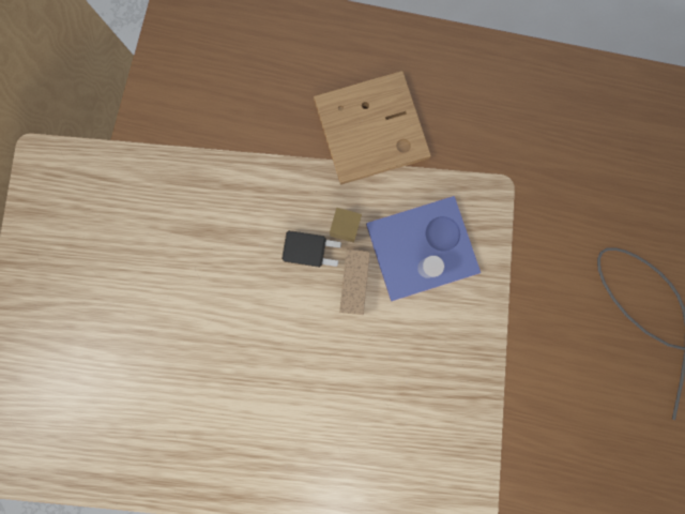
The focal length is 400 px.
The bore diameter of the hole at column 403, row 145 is 0.7 inches.
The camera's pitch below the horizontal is 85°.
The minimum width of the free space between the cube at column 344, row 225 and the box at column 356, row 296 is 0.4 inches.
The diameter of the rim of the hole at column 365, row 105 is 0.4 inches.
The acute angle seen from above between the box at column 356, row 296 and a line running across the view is 84°.
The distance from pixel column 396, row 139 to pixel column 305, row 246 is 6.6 inches.
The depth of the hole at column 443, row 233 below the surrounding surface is 0.3 inches.
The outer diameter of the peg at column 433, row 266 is 0.9 inches.
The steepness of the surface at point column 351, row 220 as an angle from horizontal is 0°.
